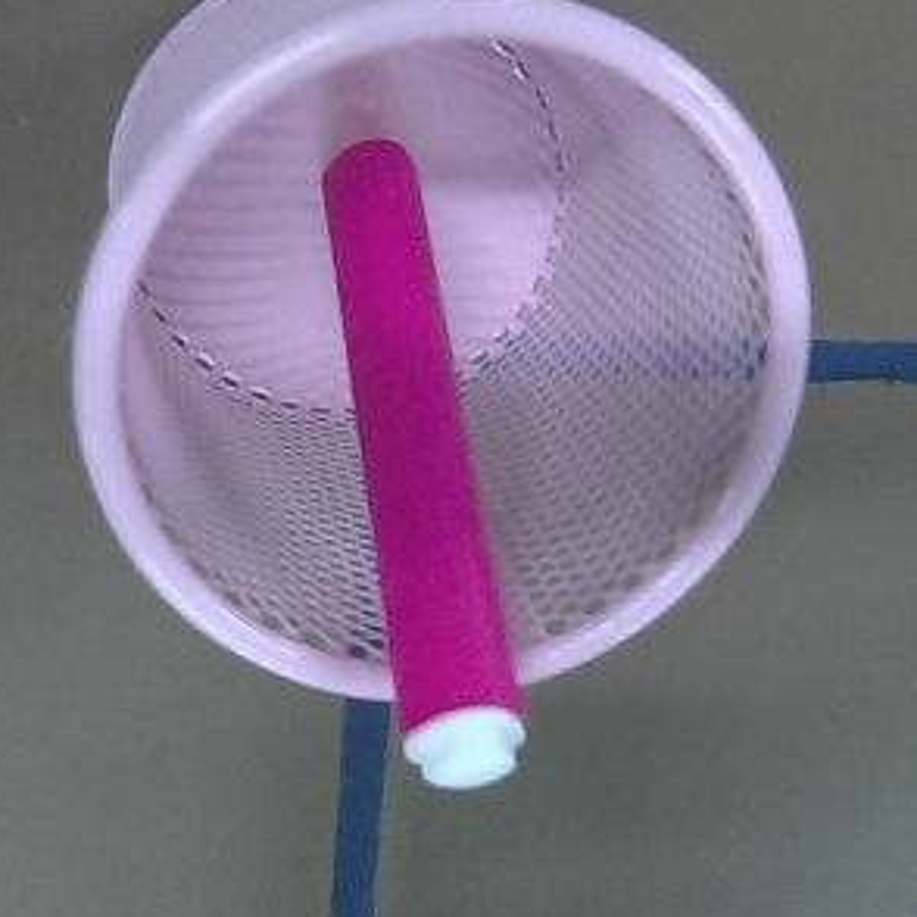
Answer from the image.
To grasp the pink pen @ x=460, y=703, the gripper must open about 12 mm.
From the look of it, the pink pen @ x=460, y=703 is 151 mm from the camera.
